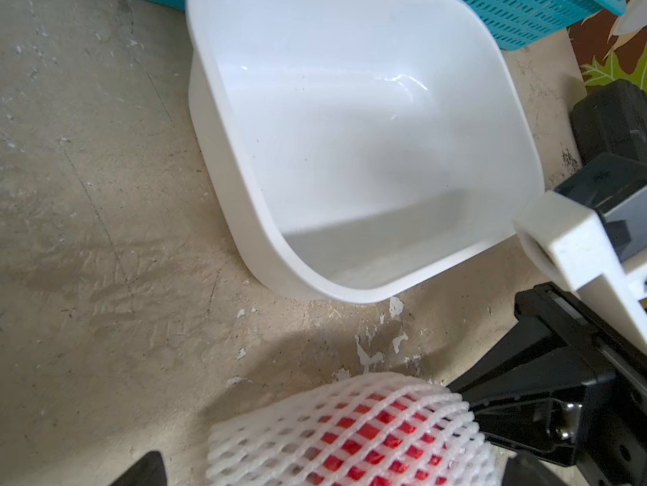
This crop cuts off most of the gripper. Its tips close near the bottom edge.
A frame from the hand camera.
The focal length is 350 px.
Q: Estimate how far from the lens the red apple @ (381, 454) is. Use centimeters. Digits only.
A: 14.4
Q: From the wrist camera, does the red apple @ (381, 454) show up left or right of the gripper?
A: right
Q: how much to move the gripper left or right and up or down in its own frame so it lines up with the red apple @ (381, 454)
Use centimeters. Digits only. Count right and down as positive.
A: 1.8, 3.8
